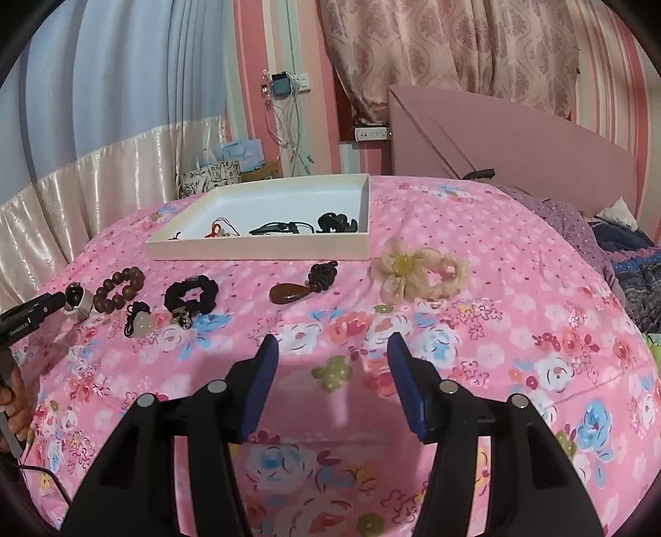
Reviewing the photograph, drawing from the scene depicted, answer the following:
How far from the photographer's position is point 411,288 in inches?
8.30

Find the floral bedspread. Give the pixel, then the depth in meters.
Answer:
[517, 289], 0.205 meters

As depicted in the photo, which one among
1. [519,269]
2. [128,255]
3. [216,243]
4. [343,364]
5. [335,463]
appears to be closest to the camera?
[335,463]

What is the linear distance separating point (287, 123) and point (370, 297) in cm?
110.0

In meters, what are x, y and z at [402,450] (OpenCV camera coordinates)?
(0.039, 0.099, 0.112)

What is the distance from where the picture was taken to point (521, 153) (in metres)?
0.85

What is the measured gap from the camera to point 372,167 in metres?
1.12

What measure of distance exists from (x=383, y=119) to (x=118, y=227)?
1087 mm

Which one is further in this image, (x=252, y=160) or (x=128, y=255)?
(x=252, y=160)

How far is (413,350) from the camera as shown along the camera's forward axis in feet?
0.56

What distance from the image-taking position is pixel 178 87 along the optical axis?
595 mm

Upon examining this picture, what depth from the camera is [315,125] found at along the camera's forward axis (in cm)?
102.6

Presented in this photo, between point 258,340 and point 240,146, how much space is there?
111.8cm

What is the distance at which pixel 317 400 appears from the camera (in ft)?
0.48

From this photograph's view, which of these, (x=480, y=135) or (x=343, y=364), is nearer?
(x=343, y=364)

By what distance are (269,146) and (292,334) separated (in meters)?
1.15

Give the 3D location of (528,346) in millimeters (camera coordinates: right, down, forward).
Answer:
(157, 60, 152)

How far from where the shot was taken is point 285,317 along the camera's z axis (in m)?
0.21
